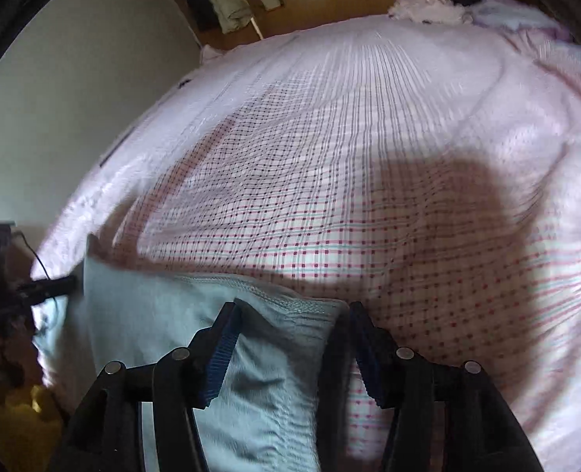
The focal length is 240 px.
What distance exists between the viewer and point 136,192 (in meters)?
0.31

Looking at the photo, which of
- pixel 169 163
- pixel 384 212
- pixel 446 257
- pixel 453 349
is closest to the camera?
pixel 453 349

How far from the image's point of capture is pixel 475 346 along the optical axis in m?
0.08

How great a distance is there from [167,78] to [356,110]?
9.543ft

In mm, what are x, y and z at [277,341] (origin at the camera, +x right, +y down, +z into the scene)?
(-6, 48, 102)

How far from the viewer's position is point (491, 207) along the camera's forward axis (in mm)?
107

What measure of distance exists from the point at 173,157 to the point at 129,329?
0.27 metres

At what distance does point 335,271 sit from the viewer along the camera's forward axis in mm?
126

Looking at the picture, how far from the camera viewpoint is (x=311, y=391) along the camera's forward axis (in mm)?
87

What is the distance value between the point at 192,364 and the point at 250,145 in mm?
221

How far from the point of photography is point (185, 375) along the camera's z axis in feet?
0.21

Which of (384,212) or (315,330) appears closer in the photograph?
(315,330)

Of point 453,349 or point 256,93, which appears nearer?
point 453,349

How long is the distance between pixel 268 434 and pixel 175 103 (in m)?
0.85

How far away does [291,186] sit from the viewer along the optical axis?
17.8cm

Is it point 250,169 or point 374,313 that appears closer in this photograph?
point 374,313

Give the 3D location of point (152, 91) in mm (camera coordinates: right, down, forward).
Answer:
(-1438, -1522, 1874)

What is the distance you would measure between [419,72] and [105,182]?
68.4 centimetres

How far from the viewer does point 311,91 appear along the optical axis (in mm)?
276

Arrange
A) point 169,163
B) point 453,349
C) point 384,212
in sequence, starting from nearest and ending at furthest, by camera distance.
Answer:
1. point 453,349
2. point 384,212
3. point 169,163

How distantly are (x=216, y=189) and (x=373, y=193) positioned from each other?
0.468 ft

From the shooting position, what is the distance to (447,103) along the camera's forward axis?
174 mm

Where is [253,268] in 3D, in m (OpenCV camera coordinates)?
(-0.023, 0.020, 0.147)
